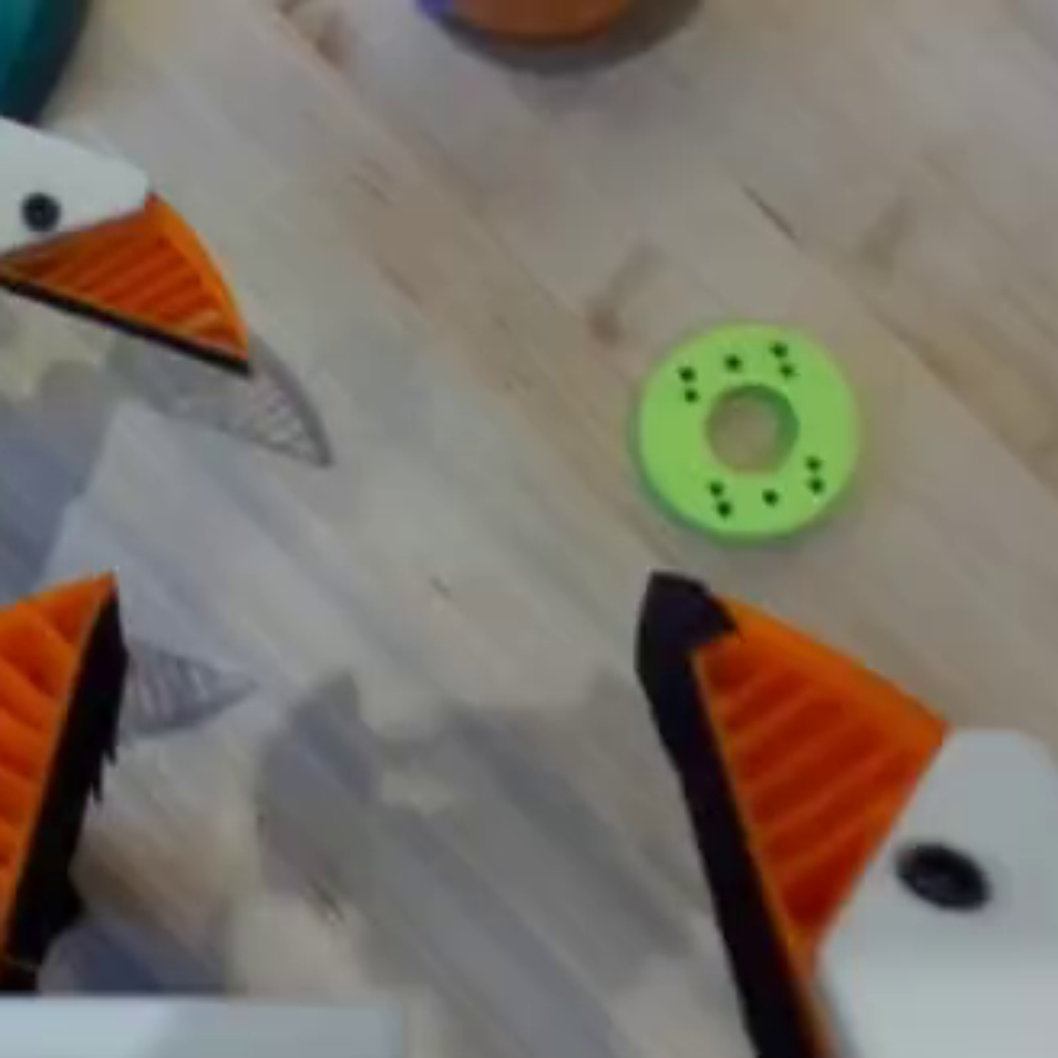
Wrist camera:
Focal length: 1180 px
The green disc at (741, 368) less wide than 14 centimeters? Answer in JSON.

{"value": true}

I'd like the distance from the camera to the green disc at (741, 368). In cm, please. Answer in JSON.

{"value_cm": 47.4}

